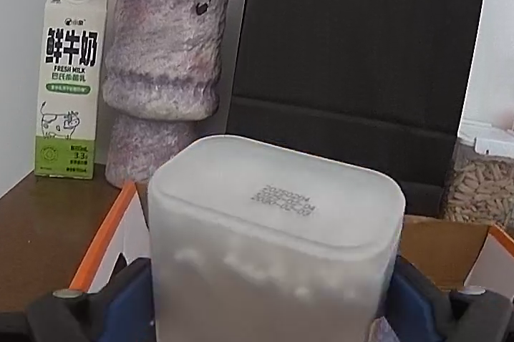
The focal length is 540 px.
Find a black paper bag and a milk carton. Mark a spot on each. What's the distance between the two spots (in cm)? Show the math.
Black paper bag: pixel (360, 29), depth: about 55.7 cm
Milk carton: pixel (74, 10), depth: about 55.4 cm
Difference across the image: about 31.4 cm
Depth difference = 55.7 - 55.4 = 0.3 cm
Straight-line distance = sqrt(difference across the image^2 + depth difference^2) = sqrt(31.4^2 + 0.3^2) = 31.4 cm
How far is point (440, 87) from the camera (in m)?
0.56
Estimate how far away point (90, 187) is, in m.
0.59
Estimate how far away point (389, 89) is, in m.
0.57
